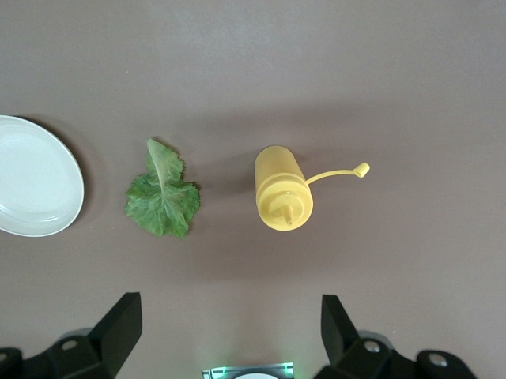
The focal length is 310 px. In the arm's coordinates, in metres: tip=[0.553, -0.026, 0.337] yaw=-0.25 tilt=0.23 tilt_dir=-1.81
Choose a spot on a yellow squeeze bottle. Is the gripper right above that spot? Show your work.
Yellow squeeze bottle: at (283, 193)
Where the gripper would land: (244, 156)
Error right in the picture ≈ 0.044 m
Error up in the picture ≈ -0.001 m
Picture right, in the arm's axes = (cos(yaw), sin(yaw)) = (cos(-0.25), sin(-0.25)) = (0.969, -0.247)
Picture up, in the arm's axes = (-sin(yaw), cos(yaw)) = (0.247, 0.969)
Move = error right × picture right + error up × picture up = 0.044 × (0.969, -0.247) + (-0.001) × (0.247, 0.969) = (0.042, -0.012) m
Target = tip + move = (0.553, -0.026) + (0.042, -0.012) = (0.595, -0.038) m
Length of the move = √(0.042² + (-0.012)²) = 0.044 m
Lined up (within 0.02 m)? 0.044 ≥ 0.02, so no
